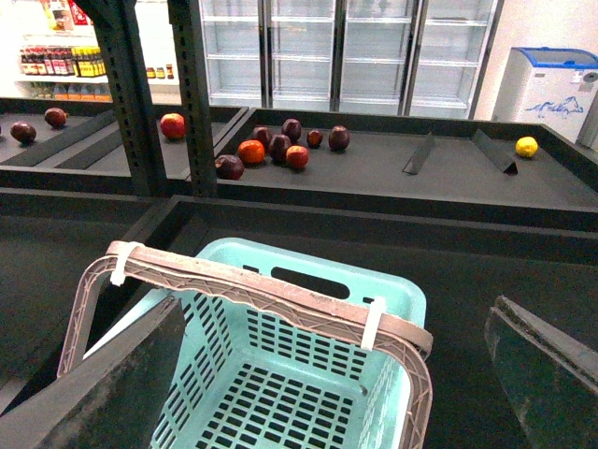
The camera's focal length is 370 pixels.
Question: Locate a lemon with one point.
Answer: 527,147

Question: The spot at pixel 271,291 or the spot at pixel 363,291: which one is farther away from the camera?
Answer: The spot at pixel 363,291.

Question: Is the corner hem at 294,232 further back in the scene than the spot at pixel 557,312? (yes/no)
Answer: Not visible.

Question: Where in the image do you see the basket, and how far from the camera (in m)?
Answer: 405,297, 0.432 meters

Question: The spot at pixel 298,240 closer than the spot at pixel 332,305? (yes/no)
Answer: No.

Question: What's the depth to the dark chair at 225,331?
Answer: Not visible.

